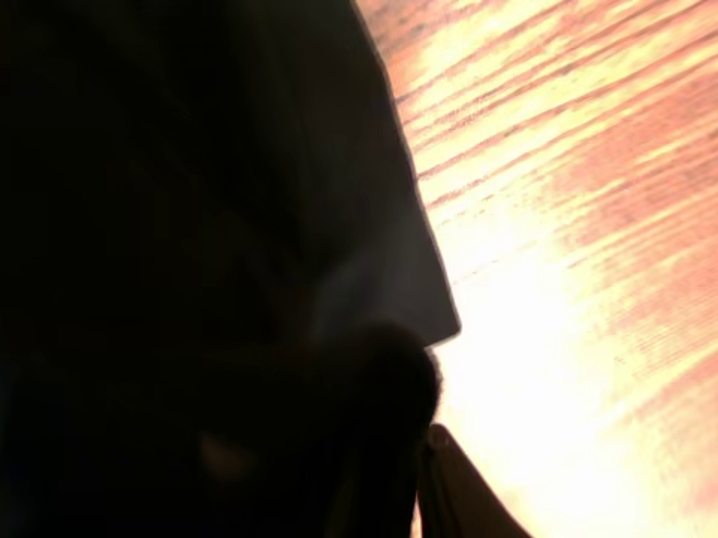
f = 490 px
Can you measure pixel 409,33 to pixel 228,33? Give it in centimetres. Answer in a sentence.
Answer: From pixel 409,33 to pixel 228,33 it is 4.4 cm.
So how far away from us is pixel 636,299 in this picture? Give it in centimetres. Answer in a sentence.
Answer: In this image, the depth of pixel 636,299 is roughly 17.1 cm.
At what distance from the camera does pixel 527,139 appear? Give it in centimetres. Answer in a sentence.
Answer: From the lens, pixel 527,139 is about 13.9 cm away.
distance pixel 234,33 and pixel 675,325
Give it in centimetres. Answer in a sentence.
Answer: A straight line from pixel 234,33 to pixel 675,325 would be 18.2 cm long.
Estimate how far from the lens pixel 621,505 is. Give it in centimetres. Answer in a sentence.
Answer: In camera coordinates, pixel 621,505 has a depth of 23.3 cm.
